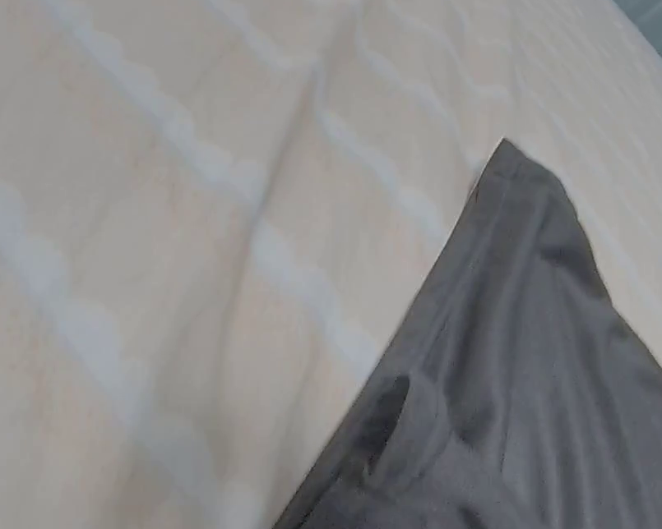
the surface at (460, 324) farther than the surface at (70, 525) by	0.078 m
the surface at (275, 62) farther than the surface at (227, 225) by	0.062 m
the surface at (254, 273) farther than the surface at (83, 483) by	0.055 m
depth at the surface at (285, 507)	0.120 m
measured distance the surface at (285, 507) to the surface at (254, 273)	0.083 m
